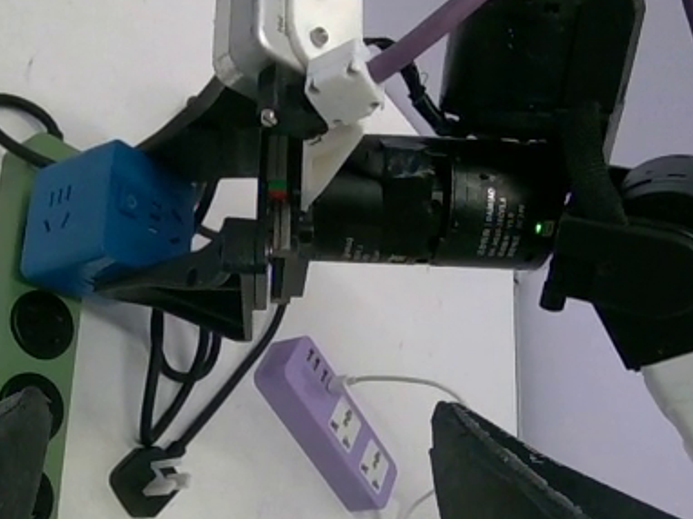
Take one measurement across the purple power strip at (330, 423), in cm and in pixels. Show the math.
Real size ≈ 5.7 cm
Edge pixels: (299, 445), (356, 406)
Size in pixels = √((356 − 299)² + (445 − 406)²) = 69 px
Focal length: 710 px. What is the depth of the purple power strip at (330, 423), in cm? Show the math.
Distance from the camera = focal length × real size / size in pixels = 710 × 5.7 / 69 = 58.7 cm
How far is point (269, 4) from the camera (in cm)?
21.3
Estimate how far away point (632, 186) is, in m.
0.268
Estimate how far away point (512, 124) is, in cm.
28.3
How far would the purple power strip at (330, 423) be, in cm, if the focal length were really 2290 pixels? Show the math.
Distance from the camera = focal length × real size / size in pixels = 2290 × 5.7 / 69 = 189.2 cm
